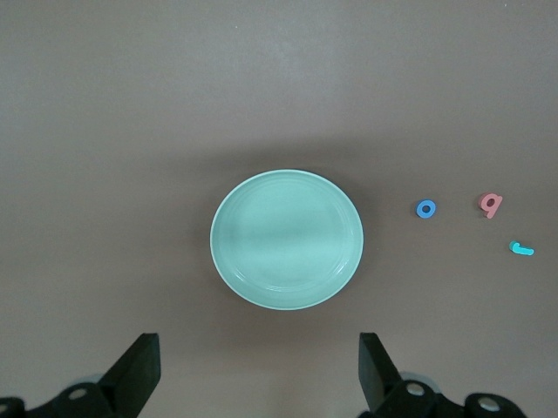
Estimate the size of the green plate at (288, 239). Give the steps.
True size ≈ 19.6 cm
Opposite edges: (210, 239), (363, 239)
Size in pixels = 363 - 210 = 153 px
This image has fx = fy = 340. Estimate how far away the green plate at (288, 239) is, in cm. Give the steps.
Depth = focal length · true size / size in pixels = 340 · 19.6 / 153 = 43.6 cm
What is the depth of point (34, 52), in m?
0.39
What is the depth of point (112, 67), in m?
0.39
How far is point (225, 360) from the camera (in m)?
0.52
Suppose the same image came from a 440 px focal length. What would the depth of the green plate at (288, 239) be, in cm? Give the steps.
Depth = focal length · true size / size in pixels = 440 · 19.6 / 153 = 56.4 cm
